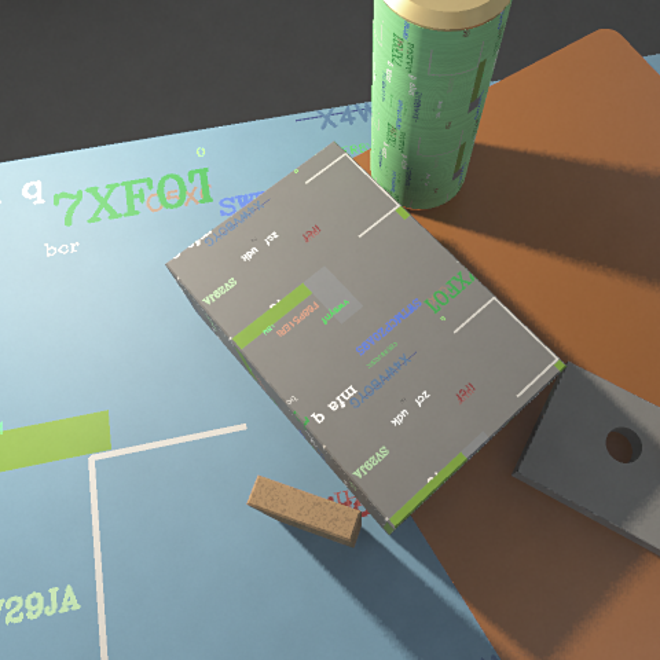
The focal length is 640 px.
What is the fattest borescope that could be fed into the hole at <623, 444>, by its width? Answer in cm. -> 1.7
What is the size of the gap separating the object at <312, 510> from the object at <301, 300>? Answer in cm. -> 0.6
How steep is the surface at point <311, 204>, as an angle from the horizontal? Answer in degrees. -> 0
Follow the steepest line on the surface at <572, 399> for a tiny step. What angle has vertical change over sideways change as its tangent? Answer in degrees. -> 0
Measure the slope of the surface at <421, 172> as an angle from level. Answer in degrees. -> 90
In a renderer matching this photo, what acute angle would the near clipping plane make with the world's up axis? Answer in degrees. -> 70
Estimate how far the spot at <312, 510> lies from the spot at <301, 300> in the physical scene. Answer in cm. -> 9.2
